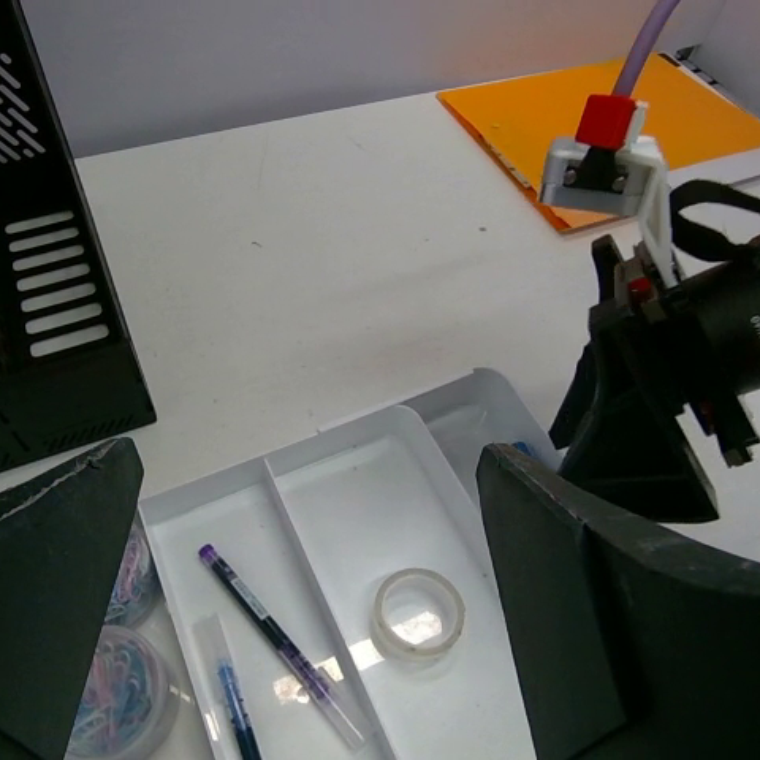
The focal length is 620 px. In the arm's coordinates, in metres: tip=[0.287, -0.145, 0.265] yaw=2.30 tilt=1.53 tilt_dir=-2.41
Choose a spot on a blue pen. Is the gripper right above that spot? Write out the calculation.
Blue pen: pixel (231, 705)
Going straight down, the gripper lands at: (293, 681)
Error right in the image ≈ -0.033 m
Error up in the image ≈ -0.013 m
Image right, in the arm's axes = (cos(yaw), sin(yaw)) = (cos(2.30), sin(2.30)) = (-0.666, 0.746)
Image up, in the arm's axes = (-sin(yaw), cos(yaw)) = (-0.746, -0.666)
Move = error right × image right + error up × image up = -0.033 × (-0.666, 0.746) + (-0.013) × (-0.746, -0.666) = (0.032, -0.016) m
Goal = tip + move = (0.287, -0.145) + (0.032, -0.016) = (0.319, -0.161) m
Length of the move = √(0.032² + (-0.016)²) = 0.036 m
Lined up (within 0.02 m)? 0.036 ≥ 0.02, so no
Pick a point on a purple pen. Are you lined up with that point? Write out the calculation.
Purple pen: pixel (277, 642)
Going straight down, the gripper lands at: (293, 681)
Error right in the image ≈ -0.010 m
Error up in the image ≈ 0.019 m
Image right, in the arm's axes = (cos(yaw), sin(yaw)) = (cos(2.30), sin(2.30)) = (-0.666, 0.746)
Image up, in the arm's axes = (-sin(yaw), cos(yaw)) = (-0.746, -0.666)
Move = error right × image right + error up × image up = -0.010 × (-0.666, 0.746) + 0.019 × (-0.746, -0.666) = (-0.008, -0.020) m
Goal = tip + move = (0.287, -0.145) + (-0.008, -0.020) = (0.279, -0.165) m
Length of the move = √((-0.008)² + (-0.020)²) = 0.022 m
Lined up (within 0.02 m)? 0.022 ≥ 0.02, so no
